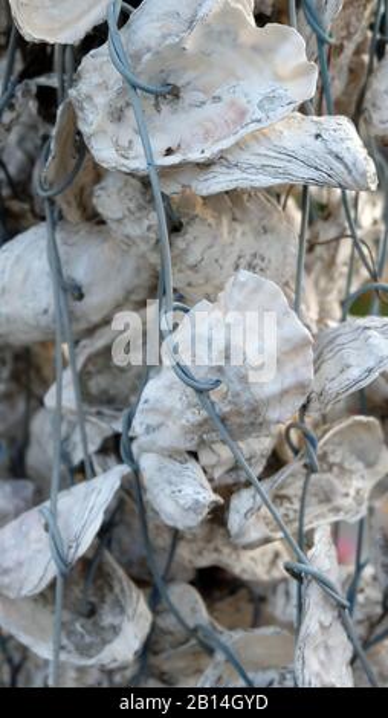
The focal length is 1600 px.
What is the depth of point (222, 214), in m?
0.70
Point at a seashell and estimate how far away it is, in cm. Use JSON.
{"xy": [274, 164], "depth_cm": 62.8}
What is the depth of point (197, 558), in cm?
77.5
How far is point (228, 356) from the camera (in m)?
0.63
